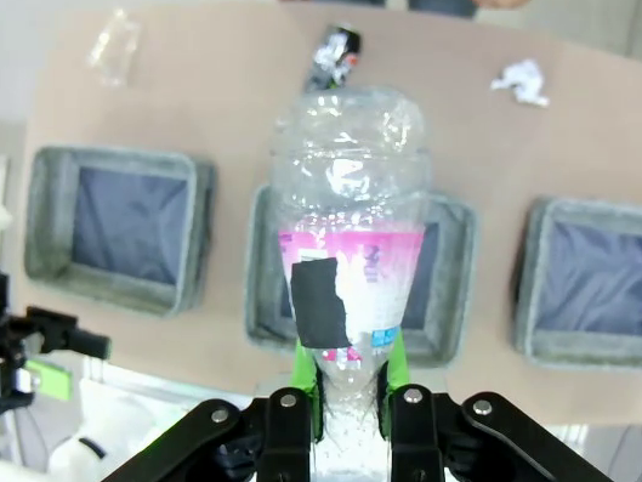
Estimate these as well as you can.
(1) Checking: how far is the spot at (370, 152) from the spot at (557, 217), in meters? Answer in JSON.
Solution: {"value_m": 0.572}
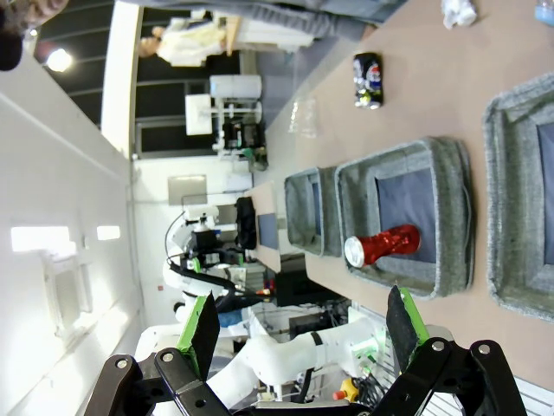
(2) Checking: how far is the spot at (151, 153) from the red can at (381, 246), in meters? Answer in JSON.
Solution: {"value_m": 5.871}
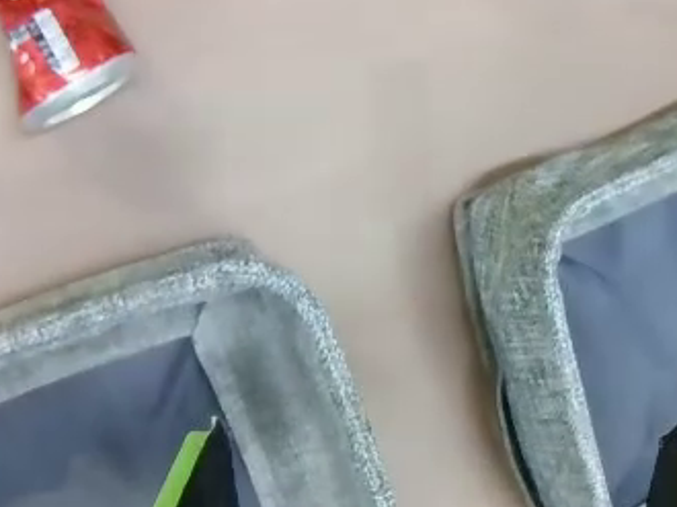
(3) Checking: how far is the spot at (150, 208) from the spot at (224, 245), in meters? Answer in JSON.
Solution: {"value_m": 0.035}
